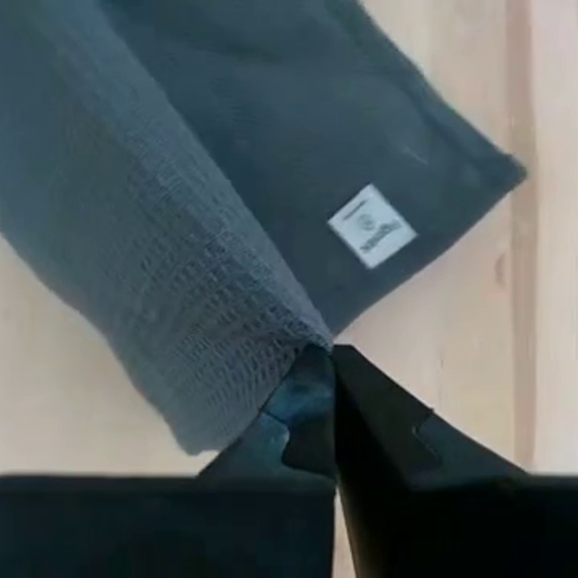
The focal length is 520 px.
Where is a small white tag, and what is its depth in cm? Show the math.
Position in the image: (370, 225)
Endpoints: (349, 203), (395, 253)
Size in the image = sqrt((395 - 349)^2 + (253 - 203)^2) = 68 px
Physical size: about 3.2 cm
Distance = focal length * physical size / size in the image = 520 * 3.2 / 68 = 24.5 cm
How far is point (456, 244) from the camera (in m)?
0.262
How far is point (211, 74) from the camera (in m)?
0.247
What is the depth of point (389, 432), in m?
0.069
